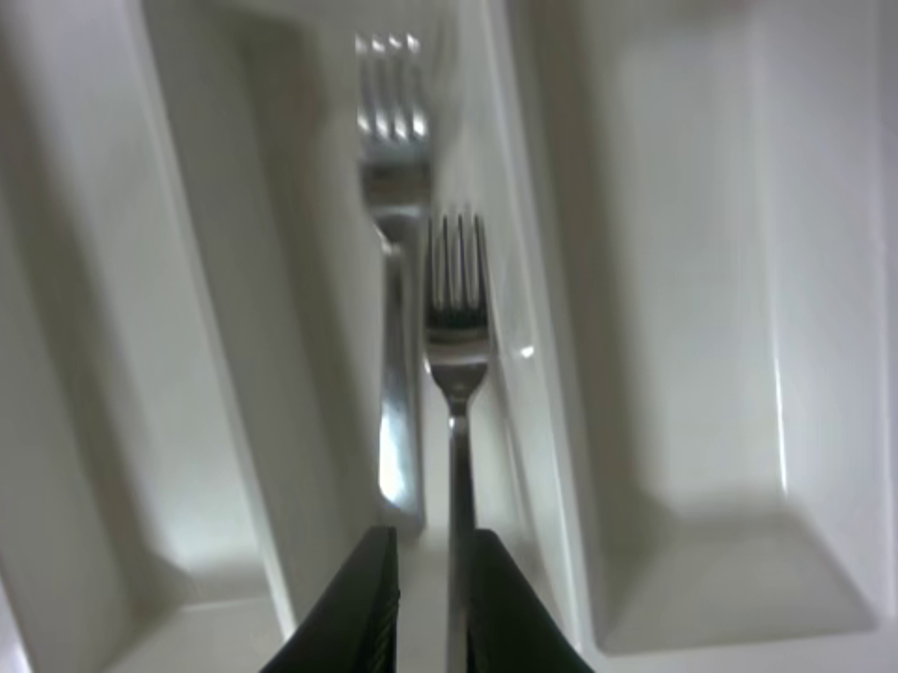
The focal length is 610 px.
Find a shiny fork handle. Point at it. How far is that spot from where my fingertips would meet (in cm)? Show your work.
Where the fingertips would meet: pixel (423, 557), depth ≈ 9.5 cm
Shiny fork handle: pixel (399, 479), depth ≈ 24.5 cm
Forward = object depth - fingertip depth = 24.5 - 9.5 = 15.0 cm
Right of the fingertips ≈ -1.0 cm
Down from the fingertips ≈ 2.4 cm
Total distance = sqrt(forward^2 + right^2 + down^2) = sqrt(15.0^2 + (-1.0)^2 + 2.4^2) = 15.2 cm
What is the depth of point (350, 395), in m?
0.242
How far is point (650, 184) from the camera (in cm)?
22.2
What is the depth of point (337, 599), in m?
0.069
